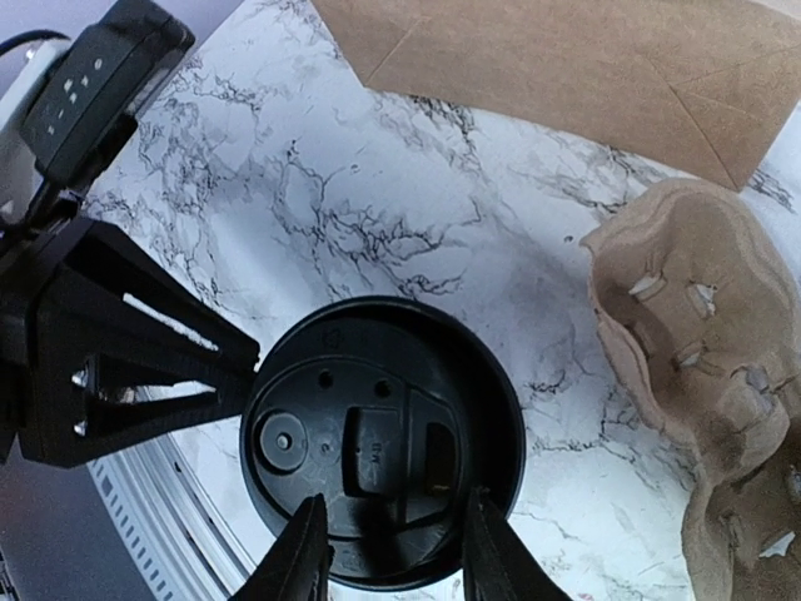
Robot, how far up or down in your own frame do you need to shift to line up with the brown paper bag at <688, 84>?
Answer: Up 4.3in
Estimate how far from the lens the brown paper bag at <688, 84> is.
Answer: 5.7in
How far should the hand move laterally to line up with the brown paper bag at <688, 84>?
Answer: Right 5.3in
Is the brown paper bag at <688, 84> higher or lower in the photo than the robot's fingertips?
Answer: Higher
